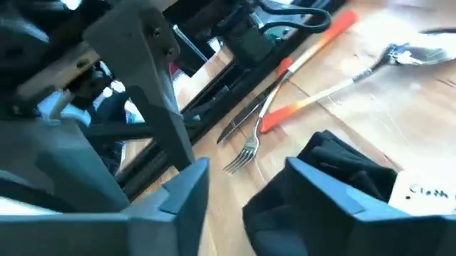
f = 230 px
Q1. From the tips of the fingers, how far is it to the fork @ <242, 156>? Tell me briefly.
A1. The gap between the jaw tips and the fork @ <242, 156> is about 16.8 centimetres.

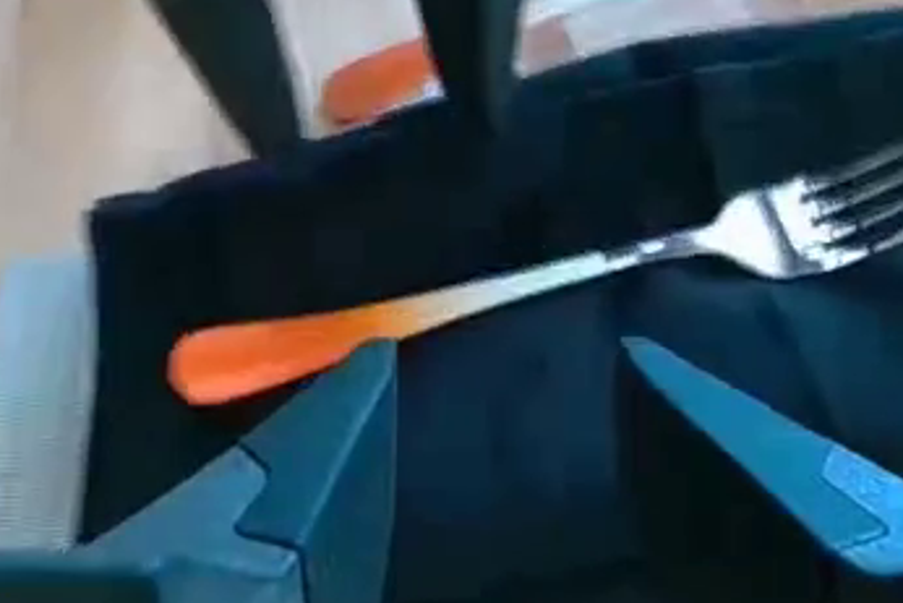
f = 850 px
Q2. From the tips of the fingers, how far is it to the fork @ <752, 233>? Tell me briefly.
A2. The gap between the jaw tips and the fork @ <752, 233> is about 9.3 centimetres.

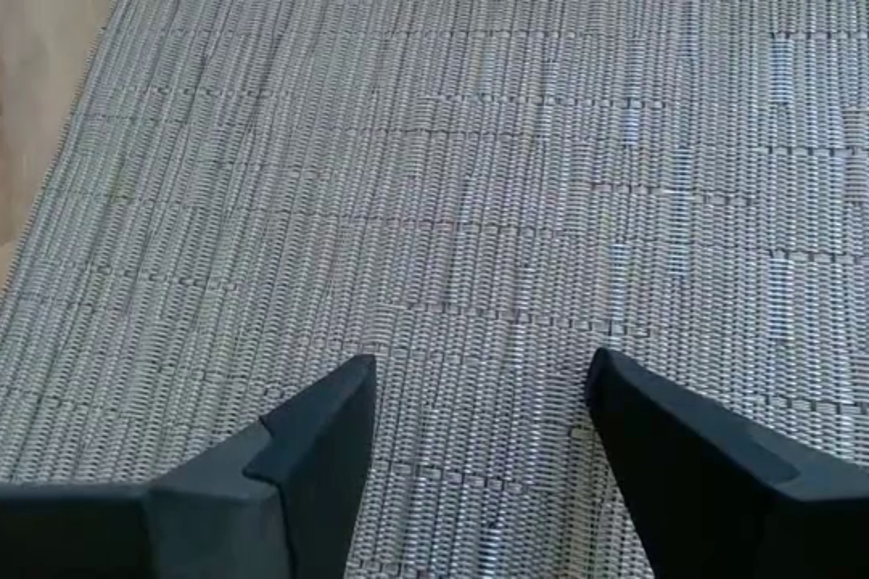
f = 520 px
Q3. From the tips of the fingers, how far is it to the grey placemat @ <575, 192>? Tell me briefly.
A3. The gap between the jaw tips and the grey placemat @ <575, 192> is about 4.9 centimetres.

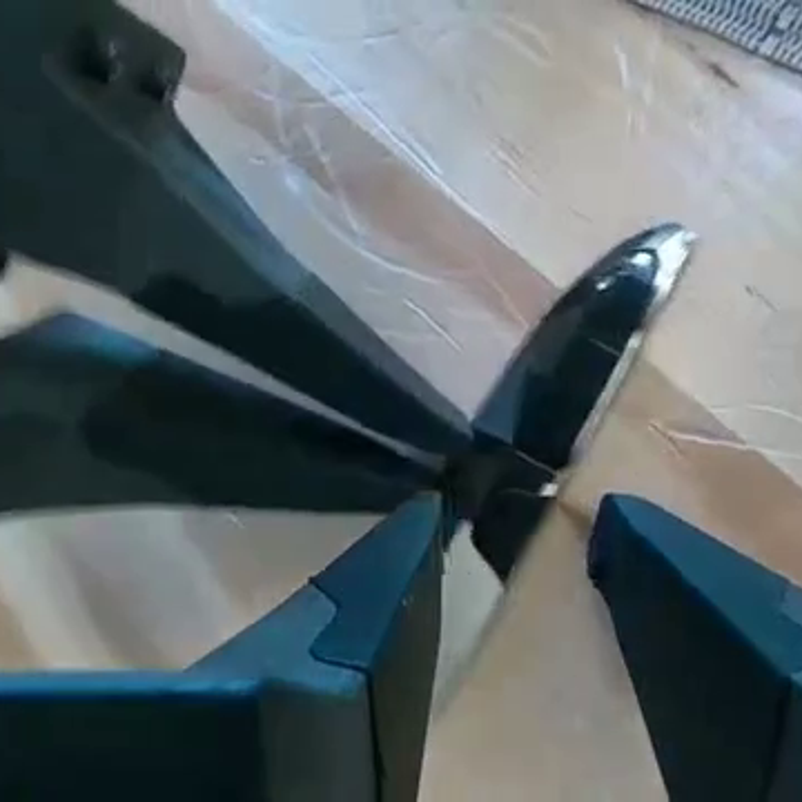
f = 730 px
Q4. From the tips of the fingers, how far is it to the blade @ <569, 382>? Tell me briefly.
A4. The gap between the jaw tips and the blade @ <569, 382> is about 2.8 centimetres.

